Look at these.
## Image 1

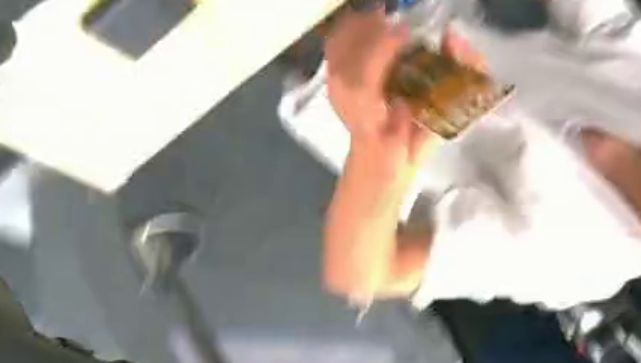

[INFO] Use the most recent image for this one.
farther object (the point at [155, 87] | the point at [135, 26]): The point at [155, 87]
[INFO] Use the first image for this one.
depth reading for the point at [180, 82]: 58.9 centimetres
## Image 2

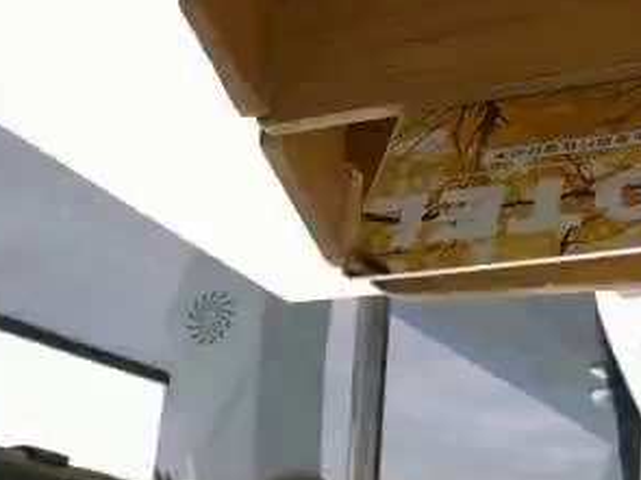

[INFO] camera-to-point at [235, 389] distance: 144.8 centimetres
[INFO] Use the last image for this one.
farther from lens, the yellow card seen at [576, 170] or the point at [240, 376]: The point at [240, 376]
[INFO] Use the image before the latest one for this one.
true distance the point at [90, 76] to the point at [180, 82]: 7.7 centimetres
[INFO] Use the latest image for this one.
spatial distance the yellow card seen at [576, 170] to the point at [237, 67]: 5.5 centimetres
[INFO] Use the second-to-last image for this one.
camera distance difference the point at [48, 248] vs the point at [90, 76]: 104.4 centimetres
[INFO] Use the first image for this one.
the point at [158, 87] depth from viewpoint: 58.0 centimetres
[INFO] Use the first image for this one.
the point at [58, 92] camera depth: 53.4 centimetres
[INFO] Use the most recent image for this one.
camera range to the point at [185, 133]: 42.1 centimetres
